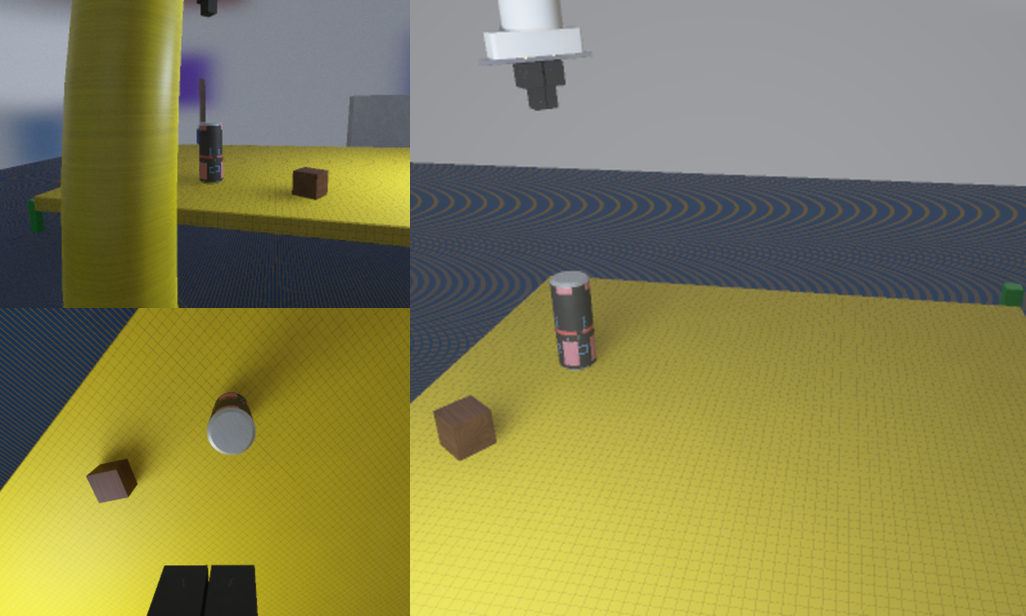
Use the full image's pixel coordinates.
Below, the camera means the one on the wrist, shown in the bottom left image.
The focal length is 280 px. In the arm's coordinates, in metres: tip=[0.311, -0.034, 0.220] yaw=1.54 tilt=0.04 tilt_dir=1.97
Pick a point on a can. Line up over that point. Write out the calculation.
Can: pixel (231, 425)
Going straight down, the gripper lands at: (224, 428)
Gap right in the image: about 0.007 m
Gap up in the image: about 0.003 m
Image right, in the arm's axes = (cos(yaw), sin(yaw)) = (cos(1.54), sin(1.54)) = (0.031, 1.000)
Image up, in the arm's axes = (-sin(yaw), cos(yaw)) = (-1.000, 0.031)
Move = gap right * image right + gap up * image up = 0.007 * (0.031, 1.000) + 0.003 * (-1.000, 0.031) = (-0.003, 0.007) m
Goal = tip + move = (0.311, -0.034) + (-0.003, 0.007) = (0.308, -0.027) m
Length of the move = sqrt((-0.003)^2 + 0.007^2) = 0.008 m
Lined up before moving (within 0.02 m)? 0.008 < 0.02, so yes
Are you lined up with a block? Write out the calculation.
Block: pixel (112, 480)
Going straight down, the gripper lands at: (224, 428)
Gap right in the image: about -0.170 m
Gap up in the image: about -0.098 m
Image right, in the arm's axes = (cos(yaw), sin(yaw)) = (cos(1.54), sin(1.54)) = (0.031, 1.000)
Image up, in the arm's axes = (-sin(yaw), cos(yaw)) = (-1.000, 0.031)
Move = gap right * image right + gap up * image up = -0.170 * (0.031, 1.000) + (-0.098) * (-1.000, 0.031) = (0.093, -0.173) m
Goal = tip + move = (0.311, -0.034) + (0.093, -0.173) = (0.404, -0.207) m
Length of the move = sqrt(0.093^2 + (-0.173)^2) = 0.196 m
Lined up (within 0.02 m)? 0.196 >= 0.02, so no
